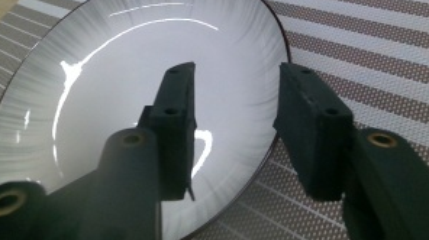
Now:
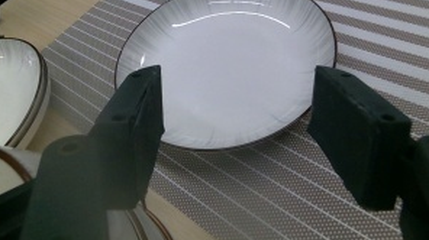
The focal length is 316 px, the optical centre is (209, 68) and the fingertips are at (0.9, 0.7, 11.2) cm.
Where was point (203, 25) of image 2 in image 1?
[123, 38]
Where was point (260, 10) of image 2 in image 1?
[193, 13]
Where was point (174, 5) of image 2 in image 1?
[81, 15]
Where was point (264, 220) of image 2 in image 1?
out of view
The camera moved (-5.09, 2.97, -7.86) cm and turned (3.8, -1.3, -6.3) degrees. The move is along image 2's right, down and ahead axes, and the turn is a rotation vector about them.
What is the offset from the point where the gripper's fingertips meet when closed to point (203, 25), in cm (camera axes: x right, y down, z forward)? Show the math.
Same point in image 1: (123, 38)
Lens distortion: small
With the camera's turn undone = (123, 38) rotated by (-3.8, 1.3, 6.3) degrees = (134, 50)
Parallax in x = 134 - 203 = -69 px
Pixels from centre = 134 - 209 = -75 px
Depth = (focal length * move right - pixels from centre * move ahead) / parallax = (316 * (-5.09) - (-75) * (-7.86)) / (-69) = (-1608.44 - 589.5) / (-69) = -2197.94 / (-69) = 31.9 cm
Right of the camera = (x - centre x) * depth / focal length = (203 - 209) * 31.9 / 316 = -0.6 cm
Down from the camera = (y - centre y) * depth / focal length = (25 - 68) * 31.9 / 316 = -4.3 cm
From the fingertips = (right, down, depth) - fingertips = (-0.6, -4.3, 31.9) - (0.9, 0.7, 11.2) = (-1.5, -5.0, 20.7) cm
Is that point where the fingertips would close? no
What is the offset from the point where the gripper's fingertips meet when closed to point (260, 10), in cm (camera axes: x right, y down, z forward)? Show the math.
Same point in image 1: (193, 13)
Lens distortion: small
With the camera's turn undone = (193, 13) rotated by (-3.8, 1.3, 6.3) degrees = (205, 33)
Parallax in x = 205 - 260 = -55 px
Pixels from centre = 205 - 209 = -4 px
Depth = (focal length * move right - pixels from centre * move ahead) / parallax = (316 * (-5.09) - (-4) * (-7.86)) / (-55) = (-1608.44 - 31.44) / (-55) = -1639.88 / (-55) = 29.8 cm
Right of the camera = (x - centre x) * depth / focal length = (260 - 209) * 29.8 / 316 = 4.8 cm
Down from the camera = (y - centre y) * depth / focal length = (10 - 68) * 29.8 / 316 = -5.5 cm
From the fingertips = (right, down, depth) - fingertips = (4.8, -5.5, 29.8) - (0.9, 0.7, 11.2) = (3.9, -6.2, 18.6) cm
Is that point where the fingertips would close? no
